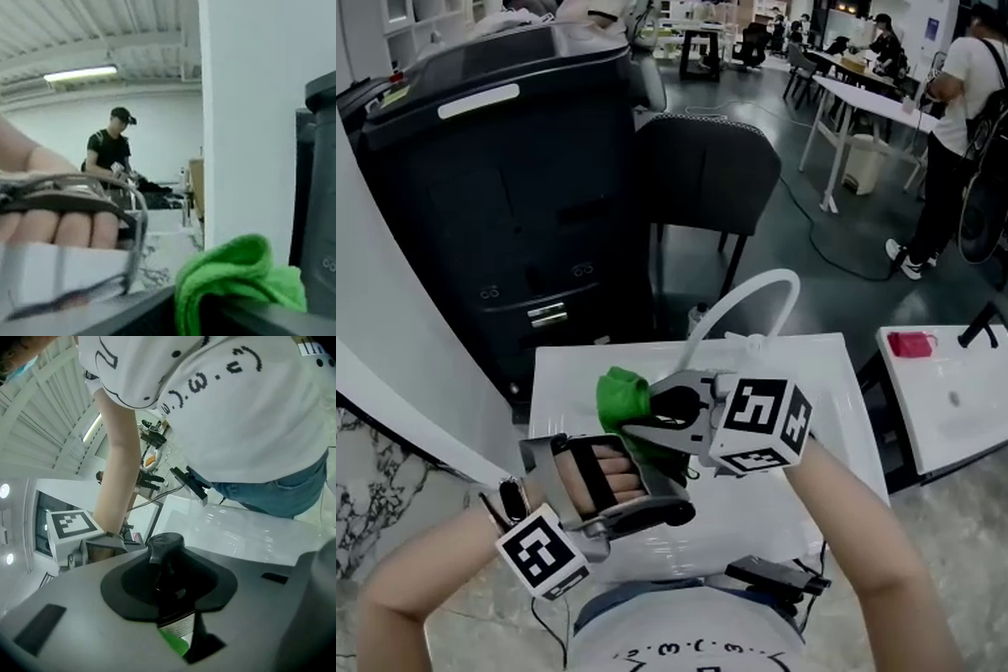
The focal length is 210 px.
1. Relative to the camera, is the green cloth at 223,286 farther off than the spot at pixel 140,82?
Nope.
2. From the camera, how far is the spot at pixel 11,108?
390.4cm.
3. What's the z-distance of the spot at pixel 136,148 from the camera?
388.5cm.
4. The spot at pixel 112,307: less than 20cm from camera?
Yep.
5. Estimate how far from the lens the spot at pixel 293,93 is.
50.8cm.
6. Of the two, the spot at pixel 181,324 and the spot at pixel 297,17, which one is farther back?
The spot at pixel 297,17.
